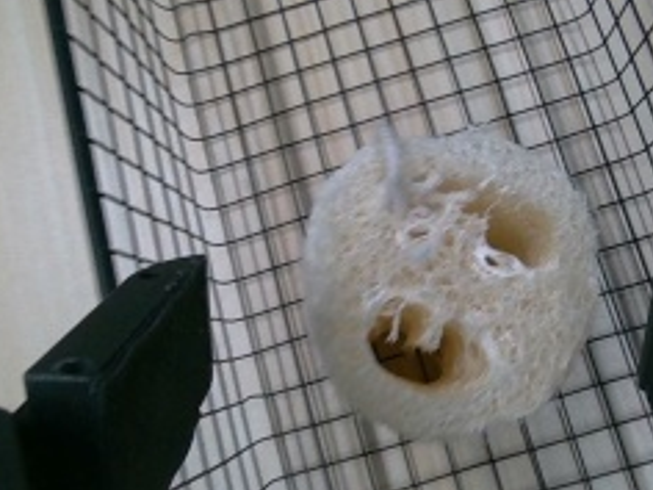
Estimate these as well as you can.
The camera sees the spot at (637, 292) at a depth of 18.5 centimeters.
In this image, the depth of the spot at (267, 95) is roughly 21.6 centimeters.
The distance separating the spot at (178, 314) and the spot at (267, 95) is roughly 14.4 centimeters.
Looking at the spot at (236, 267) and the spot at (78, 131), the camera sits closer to the spot at (78, 131).
